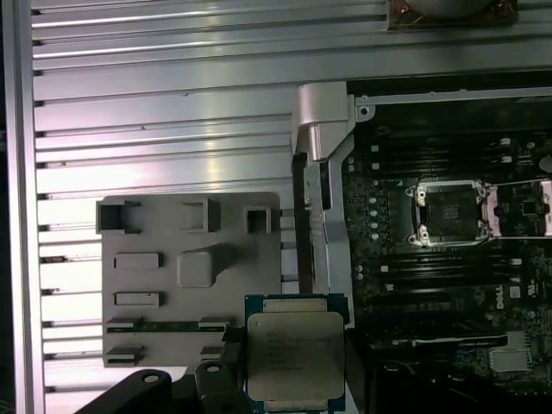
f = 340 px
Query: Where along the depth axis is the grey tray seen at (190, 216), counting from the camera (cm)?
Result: 41.4 cm, roughly.
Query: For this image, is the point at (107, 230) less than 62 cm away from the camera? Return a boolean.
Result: True
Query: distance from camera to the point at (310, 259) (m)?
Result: I'd estimate 0.396 m.
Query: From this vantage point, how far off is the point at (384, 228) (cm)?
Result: 39.8 cm from the camera.
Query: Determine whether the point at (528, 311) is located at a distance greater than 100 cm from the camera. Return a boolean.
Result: False
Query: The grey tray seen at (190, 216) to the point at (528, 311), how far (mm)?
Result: approx 411 mm
